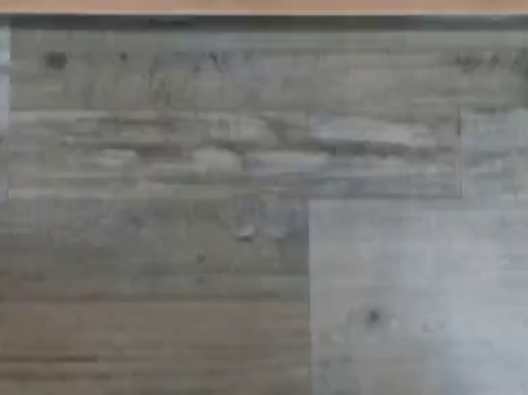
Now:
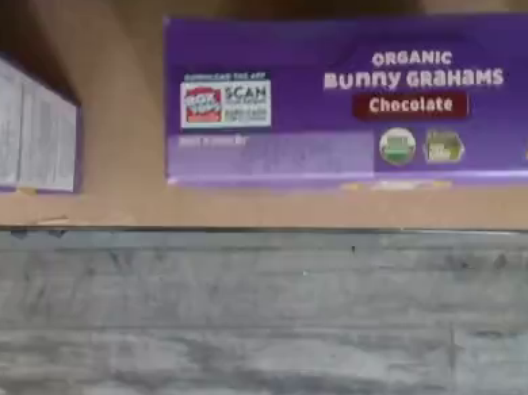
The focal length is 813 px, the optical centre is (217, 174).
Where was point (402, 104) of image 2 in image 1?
out of view
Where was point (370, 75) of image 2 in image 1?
out of view
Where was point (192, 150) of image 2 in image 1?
out of view
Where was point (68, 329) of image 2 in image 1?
[181, 109]
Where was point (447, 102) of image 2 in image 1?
out of view
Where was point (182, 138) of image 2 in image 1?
out of view
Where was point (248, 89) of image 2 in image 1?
out of view
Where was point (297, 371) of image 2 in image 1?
[347, 138]
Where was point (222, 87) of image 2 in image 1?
out of view
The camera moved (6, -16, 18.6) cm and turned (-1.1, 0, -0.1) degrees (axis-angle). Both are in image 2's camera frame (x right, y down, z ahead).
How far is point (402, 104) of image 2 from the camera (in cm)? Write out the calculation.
In image 1: out of view, so can't triangulate
Depth by eye ~ 22.2 cm
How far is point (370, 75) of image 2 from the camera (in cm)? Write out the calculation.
In image 1: out of view, so can't triangulate
Depth by eye ~ 22.2 cm
